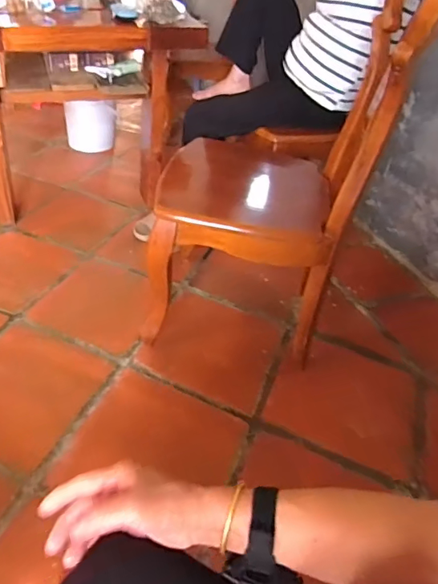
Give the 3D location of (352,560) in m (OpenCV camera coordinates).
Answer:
(0.103, 0.207, 0.414)

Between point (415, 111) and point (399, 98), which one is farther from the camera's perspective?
point (415, 111)

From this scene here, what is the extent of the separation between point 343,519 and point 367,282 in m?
1.474

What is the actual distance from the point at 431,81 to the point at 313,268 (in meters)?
0.791

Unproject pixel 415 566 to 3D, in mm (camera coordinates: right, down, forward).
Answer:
(144, 200, 394)

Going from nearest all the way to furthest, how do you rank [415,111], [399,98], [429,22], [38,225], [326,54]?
[429,22] < [399,98] < [326,54] < [415,111] < [38,225]

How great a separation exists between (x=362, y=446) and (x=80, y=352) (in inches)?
28.05

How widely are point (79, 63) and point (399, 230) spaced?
4.253 ft

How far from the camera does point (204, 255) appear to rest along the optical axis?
1.580 metres

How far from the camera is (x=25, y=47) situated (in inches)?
44.22

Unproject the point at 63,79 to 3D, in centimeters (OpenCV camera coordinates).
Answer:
(-51.3, -70.5, 140.9)

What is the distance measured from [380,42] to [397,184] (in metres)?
0.711

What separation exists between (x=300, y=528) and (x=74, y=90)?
4.646 ft

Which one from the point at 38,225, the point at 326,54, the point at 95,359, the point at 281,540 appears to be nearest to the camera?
the point at 281,540

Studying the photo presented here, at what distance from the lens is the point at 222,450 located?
1063 millimetres

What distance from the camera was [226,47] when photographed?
4.996 feet

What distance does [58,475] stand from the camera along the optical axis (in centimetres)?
97.2

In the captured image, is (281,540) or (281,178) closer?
(281,540)

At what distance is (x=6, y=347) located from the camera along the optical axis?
1143mm

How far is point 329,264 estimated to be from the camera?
105.1cm

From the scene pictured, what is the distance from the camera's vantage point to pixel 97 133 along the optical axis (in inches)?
83.52

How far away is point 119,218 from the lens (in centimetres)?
173.4

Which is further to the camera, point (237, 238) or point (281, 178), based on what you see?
point (281, 178)
